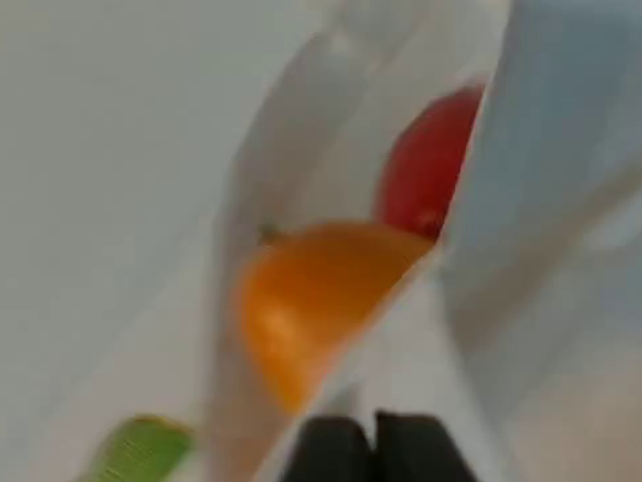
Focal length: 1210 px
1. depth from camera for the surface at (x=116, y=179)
around 65.5 centimeters
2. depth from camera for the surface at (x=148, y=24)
around 59.1 centimeters
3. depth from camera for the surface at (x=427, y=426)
around 11.2 centimeters
